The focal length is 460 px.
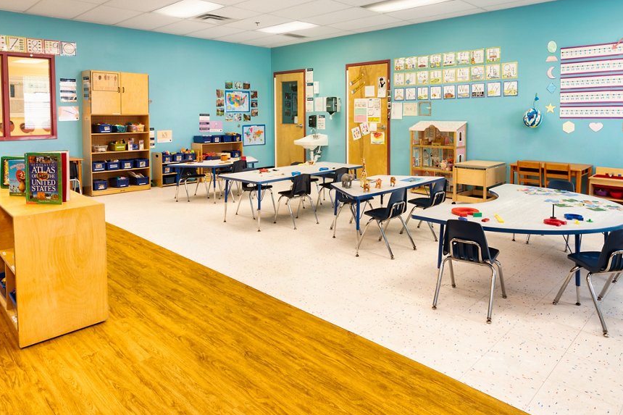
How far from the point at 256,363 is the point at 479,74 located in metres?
6.42

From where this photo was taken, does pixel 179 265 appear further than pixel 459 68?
No

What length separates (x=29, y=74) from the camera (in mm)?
7699

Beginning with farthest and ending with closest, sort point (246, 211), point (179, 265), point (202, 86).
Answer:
point (202, 86)
point (246, 211)
point (179, 265)

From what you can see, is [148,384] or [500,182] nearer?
[148,384]

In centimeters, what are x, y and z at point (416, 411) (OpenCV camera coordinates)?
(54, 104, 238)

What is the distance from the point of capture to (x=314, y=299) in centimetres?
377

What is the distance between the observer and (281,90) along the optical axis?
36.3 ft

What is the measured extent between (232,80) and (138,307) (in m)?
7.68

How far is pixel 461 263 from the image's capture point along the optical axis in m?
4.51

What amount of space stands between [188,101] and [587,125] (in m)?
7.49

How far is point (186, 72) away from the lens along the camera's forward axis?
9.59 m

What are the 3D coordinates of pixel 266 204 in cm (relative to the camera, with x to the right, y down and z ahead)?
(-74, -6, 752)

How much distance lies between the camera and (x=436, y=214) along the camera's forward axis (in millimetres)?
3805

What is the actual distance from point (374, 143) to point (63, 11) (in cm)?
591

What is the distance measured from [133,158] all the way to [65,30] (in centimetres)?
254

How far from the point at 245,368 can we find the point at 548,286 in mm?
2712

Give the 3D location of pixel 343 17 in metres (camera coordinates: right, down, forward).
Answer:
(0.55, -3.28, 7.64)

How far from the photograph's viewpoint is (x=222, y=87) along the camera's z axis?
1021 centimetres

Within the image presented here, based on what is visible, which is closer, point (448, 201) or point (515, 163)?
point (448, 201)

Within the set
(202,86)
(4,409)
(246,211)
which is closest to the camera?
(4,409)

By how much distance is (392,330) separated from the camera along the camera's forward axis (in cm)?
321

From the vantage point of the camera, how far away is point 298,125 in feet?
35.1
